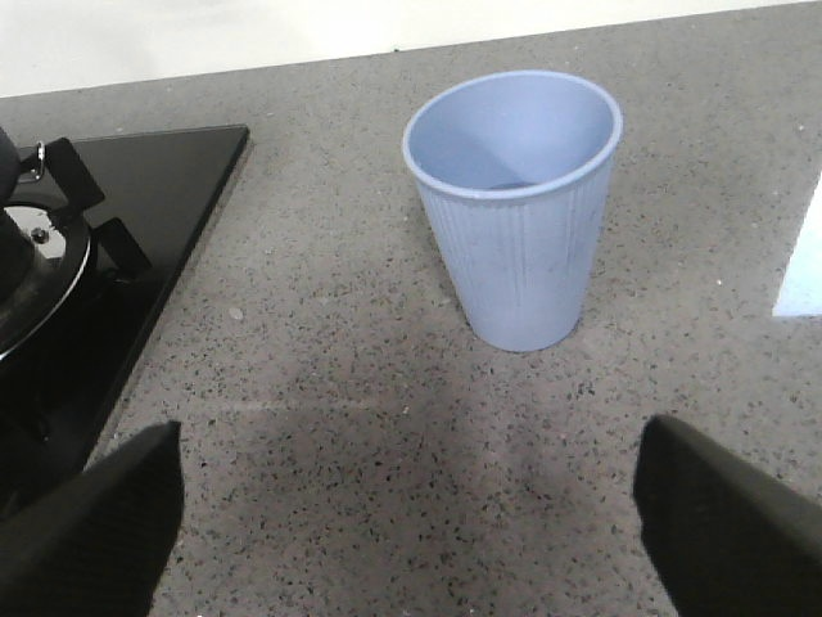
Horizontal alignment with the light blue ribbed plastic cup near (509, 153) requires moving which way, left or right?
right

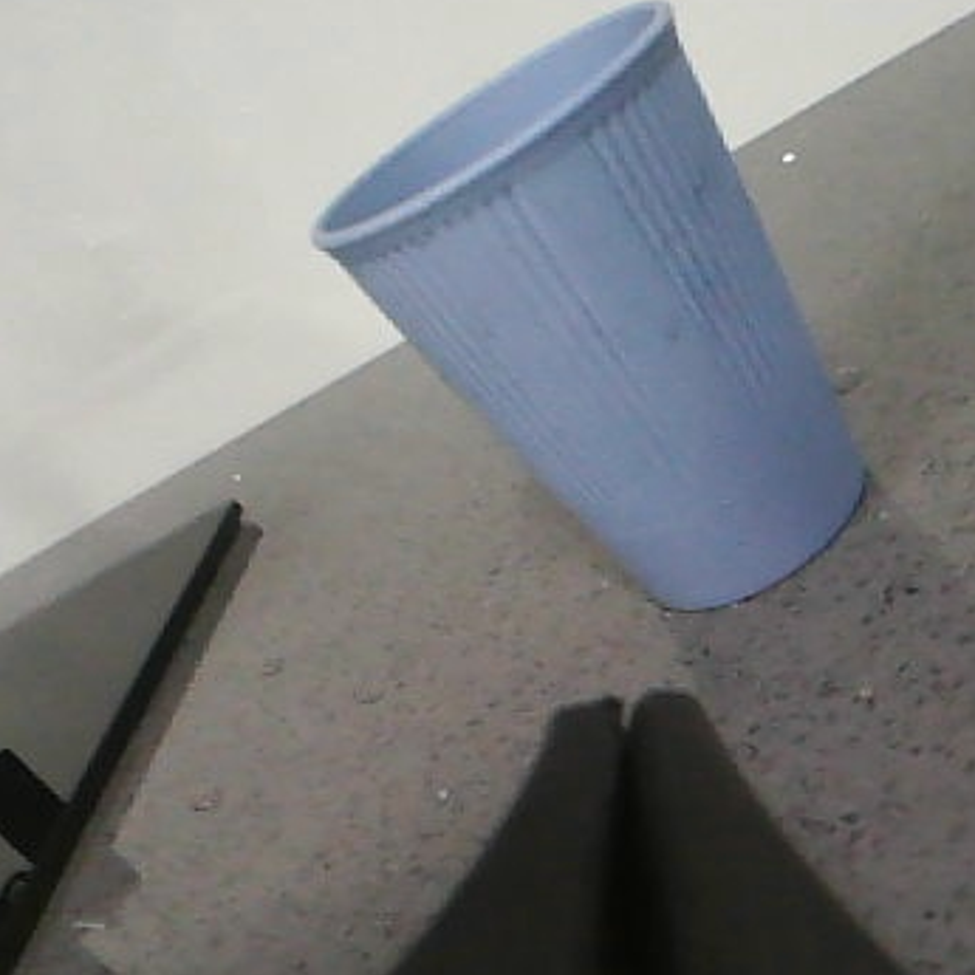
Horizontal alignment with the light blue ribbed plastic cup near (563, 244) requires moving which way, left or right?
left

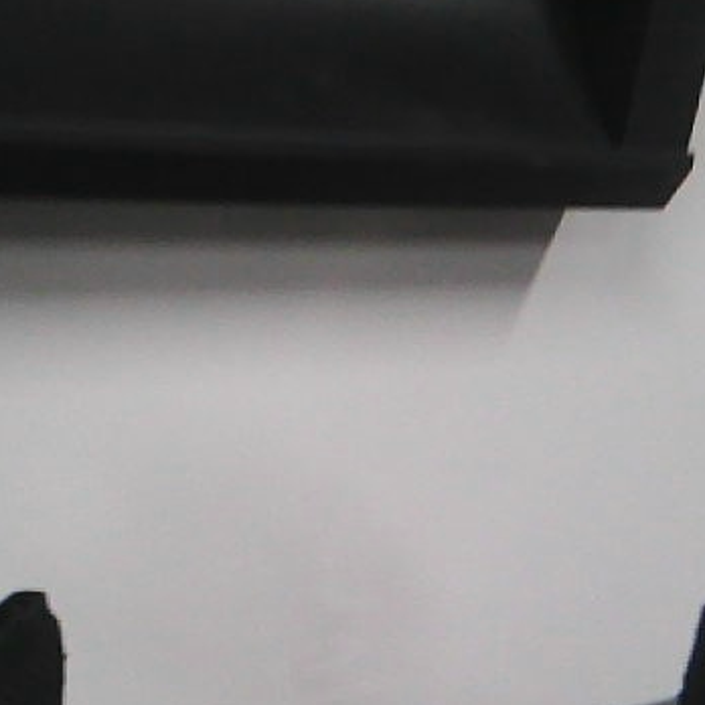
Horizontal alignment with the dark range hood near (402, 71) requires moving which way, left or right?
right

